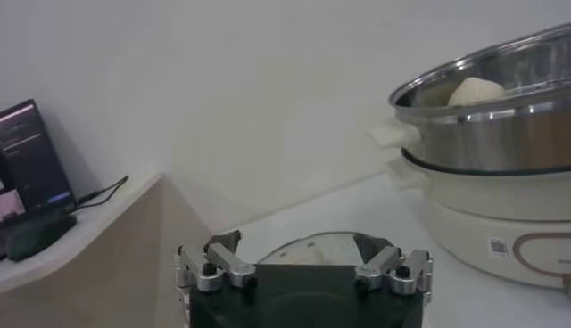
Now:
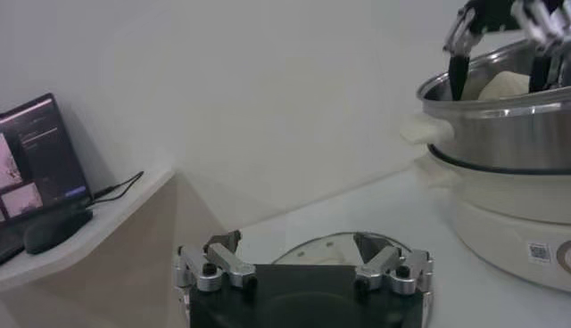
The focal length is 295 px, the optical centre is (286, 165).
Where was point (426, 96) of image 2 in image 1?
[397, 102]
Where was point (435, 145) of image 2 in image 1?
[407, 149]
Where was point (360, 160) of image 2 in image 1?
[342, 162]
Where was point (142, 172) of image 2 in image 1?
[127, 177]
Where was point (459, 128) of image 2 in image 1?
[426, 133]
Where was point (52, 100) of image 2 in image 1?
[33, 106]
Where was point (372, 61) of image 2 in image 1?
[351, 66]
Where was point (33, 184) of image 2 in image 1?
[15, 191]
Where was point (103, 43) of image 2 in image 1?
[85, 49]
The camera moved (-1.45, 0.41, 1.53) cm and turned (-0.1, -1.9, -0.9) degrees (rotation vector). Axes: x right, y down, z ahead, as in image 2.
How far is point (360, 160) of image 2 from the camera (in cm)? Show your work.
Same point in image 1: (342, 162)
Lens distortion: small
Corrected for the turn = (342, 162) rotated by (0.1, 1.9, 0.9) degrees = (352, 162)
Parallax in x = 352 - 360 = -8 px, too small to triangulate
Depth by eye ≈ 66.7 cm
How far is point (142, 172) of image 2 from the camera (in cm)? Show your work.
Same point in image 1: (127, 177)
Lens distortion: small
Corrected for the turn = (127, 177) rotated by (0.1, 1.9, 0.9) degrees = (139, 174)
Parallax in x = 139 - 142 = -3 px, too small to triangulate
Depth by eye ≈ 68.9 cm
